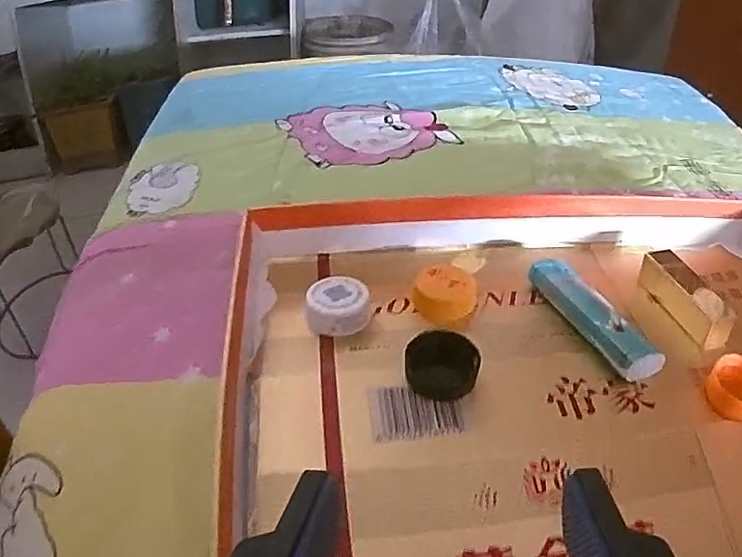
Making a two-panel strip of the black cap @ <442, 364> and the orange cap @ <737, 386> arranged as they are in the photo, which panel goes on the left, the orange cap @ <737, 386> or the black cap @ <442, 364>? The black cap.
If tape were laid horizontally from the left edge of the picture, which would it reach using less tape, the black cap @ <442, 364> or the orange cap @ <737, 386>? The black cap.
